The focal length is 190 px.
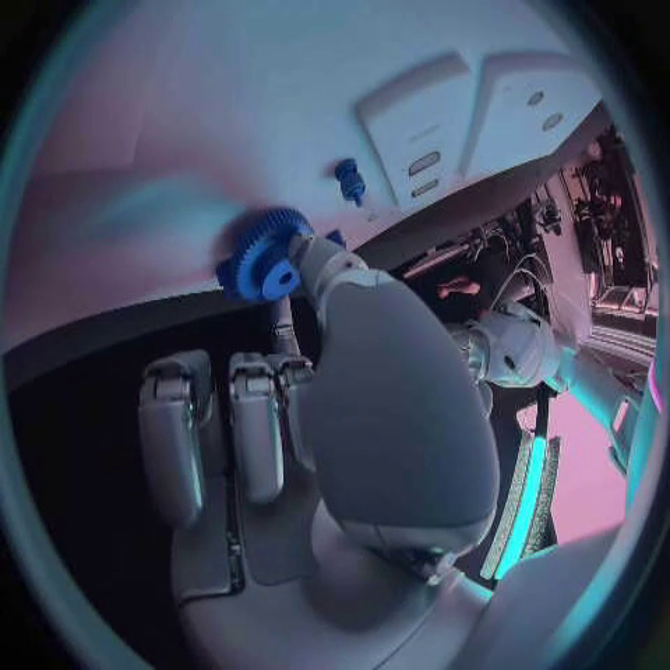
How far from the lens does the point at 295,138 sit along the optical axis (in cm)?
6.2

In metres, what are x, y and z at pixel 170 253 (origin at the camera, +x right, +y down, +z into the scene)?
(-0.092, -0.038, 0.082)

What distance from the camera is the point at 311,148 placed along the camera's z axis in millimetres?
70

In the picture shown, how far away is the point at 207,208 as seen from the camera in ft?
0.237

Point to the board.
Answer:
(196, 126)

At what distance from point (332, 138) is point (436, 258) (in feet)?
5.151

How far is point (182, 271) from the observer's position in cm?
10.3

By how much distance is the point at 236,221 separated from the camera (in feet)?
0.305

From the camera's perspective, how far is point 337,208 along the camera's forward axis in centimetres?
13.1

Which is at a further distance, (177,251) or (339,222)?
(339,222)

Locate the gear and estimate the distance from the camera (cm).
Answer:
[265, 256], 12.3 cm

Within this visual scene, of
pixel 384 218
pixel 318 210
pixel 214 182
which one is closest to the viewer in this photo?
pixel 214 182

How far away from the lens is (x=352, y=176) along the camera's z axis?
89mm

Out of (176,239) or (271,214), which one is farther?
(271,214)

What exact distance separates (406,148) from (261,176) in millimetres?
76

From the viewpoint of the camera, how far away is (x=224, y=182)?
0.064m

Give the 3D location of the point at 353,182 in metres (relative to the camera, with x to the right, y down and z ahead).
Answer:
(0.013, -0.067, 0.089)

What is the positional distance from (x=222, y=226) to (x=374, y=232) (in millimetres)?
178
